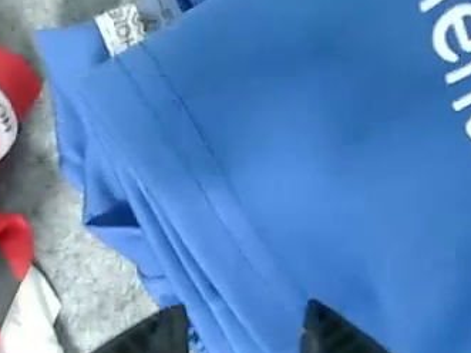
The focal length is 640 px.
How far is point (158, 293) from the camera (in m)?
0.189
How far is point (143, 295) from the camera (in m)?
0.200
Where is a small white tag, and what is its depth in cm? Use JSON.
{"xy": [121, 27], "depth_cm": 16.1}
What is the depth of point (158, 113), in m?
0.145
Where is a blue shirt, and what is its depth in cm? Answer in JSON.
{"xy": [403, 117], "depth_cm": 15.2}
